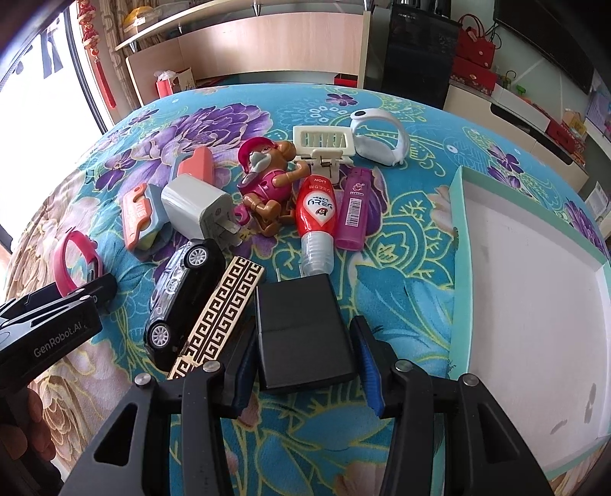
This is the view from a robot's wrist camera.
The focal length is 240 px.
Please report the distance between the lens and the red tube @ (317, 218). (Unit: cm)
14.0 centimeters.

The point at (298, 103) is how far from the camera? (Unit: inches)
10.0 inches.

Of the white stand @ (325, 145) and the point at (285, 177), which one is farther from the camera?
The white stand @ (325, 145).

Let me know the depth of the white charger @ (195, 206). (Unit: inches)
4.6 inches.

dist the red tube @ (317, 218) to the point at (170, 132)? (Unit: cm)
26.1 centimeters.

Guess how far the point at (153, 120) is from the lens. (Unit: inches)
11.1 inches.

